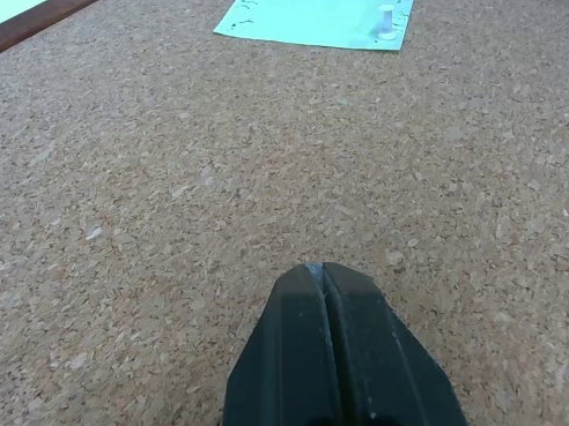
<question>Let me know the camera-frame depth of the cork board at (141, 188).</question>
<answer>about 12.9 centimetres</answer>
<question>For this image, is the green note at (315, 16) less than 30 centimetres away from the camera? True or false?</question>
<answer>true</answer>
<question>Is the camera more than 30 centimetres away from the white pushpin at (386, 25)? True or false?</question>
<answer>false</answer>
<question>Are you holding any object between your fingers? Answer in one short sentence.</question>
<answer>No, there is no object visible between my fingers.</answer>
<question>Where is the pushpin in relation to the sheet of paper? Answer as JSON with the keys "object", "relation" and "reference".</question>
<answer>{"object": "pushpin", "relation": "on", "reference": "sheet of paper"}</answer>
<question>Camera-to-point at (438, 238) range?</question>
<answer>about 11.3 centimetres</answer>
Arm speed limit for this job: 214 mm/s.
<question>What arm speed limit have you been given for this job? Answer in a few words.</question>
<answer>214 mm/s</answer>
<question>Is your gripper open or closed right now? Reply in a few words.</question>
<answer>It is closed.</answer>
